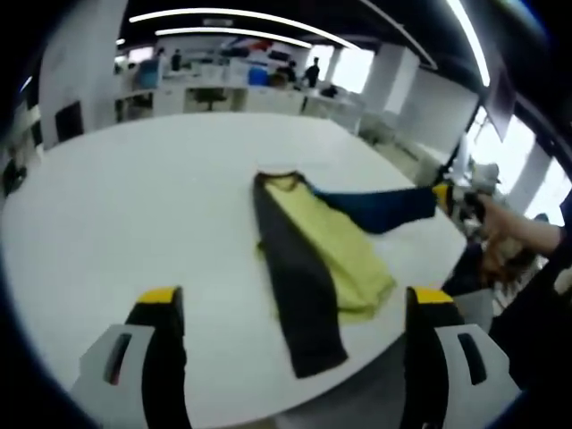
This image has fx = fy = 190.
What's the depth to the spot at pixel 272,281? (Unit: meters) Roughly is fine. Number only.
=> 0.29
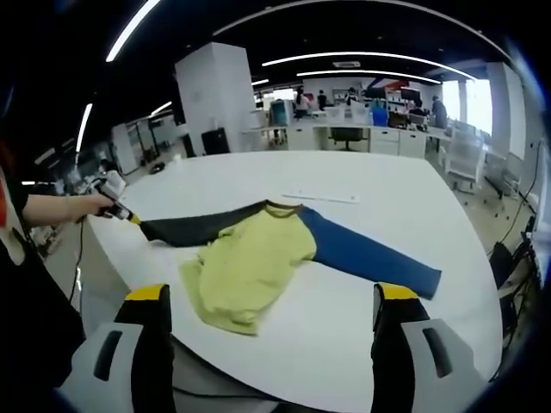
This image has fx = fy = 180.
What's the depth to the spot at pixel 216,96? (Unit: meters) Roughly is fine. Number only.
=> 2.54
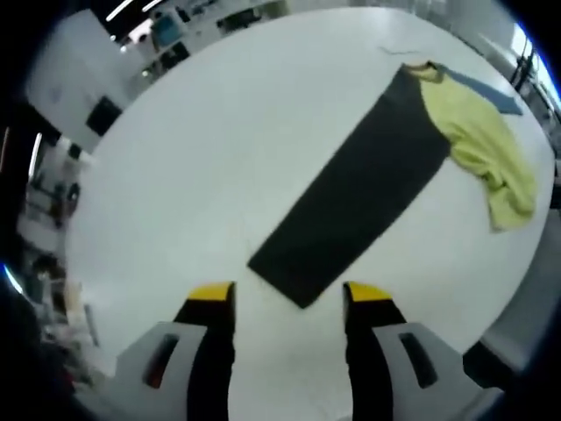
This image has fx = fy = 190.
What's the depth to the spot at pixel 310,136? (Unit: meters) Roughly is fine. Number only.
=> 0.25
